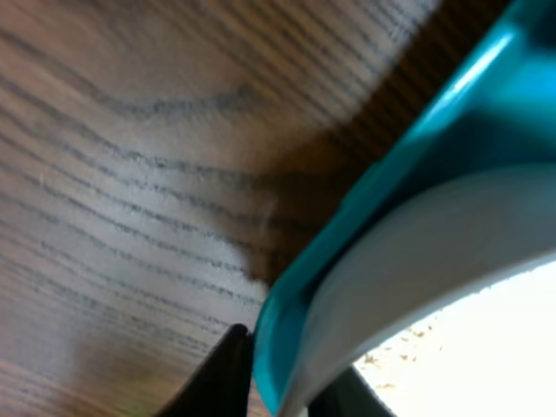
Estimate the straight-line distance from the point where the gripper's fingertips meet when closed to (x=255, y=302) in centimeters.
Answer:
1.8

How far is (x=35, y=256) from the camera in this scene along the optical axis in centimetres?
10.5

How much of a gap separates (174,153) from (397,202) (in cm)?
5.5

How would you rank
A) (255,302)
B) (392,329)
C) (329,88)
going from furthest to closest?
1. (255,302)
2. (329,88)
3. (392,329)

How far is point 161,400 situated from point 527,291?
0.12 m

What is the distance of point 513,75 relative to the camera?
78 mm

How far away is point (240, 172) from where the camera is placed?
0.303 feet

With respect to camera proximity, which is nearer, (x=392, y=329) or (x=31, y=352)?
(x=392, y=329)

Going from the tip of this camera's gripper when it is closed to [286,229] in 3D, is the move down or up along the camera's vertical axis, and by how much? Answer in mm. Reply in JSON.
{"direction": "up", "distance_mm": 28}

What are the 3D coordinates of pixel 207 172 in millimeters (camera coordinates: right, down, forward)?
(-17, -9, 92)

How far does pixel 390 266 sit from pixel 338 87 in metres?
0.04

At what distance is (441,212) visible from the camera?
7.8cm

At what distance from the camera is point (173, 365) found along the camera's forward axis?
0.12 m

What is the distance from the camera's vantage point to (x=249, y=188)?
9.4 cm

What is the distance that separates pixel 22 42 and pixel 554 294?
0.14m

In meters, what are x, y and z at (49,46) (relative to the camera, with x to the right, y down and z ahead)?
(-0.049, -0.035, 0.080)

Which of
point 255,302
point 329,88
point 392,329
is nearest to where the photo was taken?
point 392,329

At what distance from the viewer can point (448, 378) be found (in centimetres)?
11.0

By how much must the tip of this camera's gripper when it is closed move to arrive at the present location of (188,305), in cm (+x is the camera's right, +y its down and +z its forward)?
(-2.6, -0.5, 1.7)

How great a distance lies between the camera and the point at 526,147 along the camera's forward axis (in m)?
0.09

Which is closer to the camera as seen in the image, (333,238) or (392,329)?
(392,329)

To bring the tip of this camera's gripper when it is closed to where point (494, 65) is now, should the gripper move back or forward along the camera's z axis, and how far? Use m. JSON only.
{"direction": "back", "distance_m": 0.019}

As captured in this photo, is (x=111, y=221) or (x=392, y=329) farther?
(x=111, y=221)

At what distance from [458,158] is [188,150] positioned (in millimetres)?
63

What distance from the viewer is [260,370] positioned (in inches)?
3.88

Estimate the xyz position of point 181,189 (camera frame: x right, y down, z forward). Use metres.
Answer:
(-0.024, -0.005, 0.095)

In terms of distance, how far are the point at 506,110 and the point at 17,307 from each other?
0.469ft
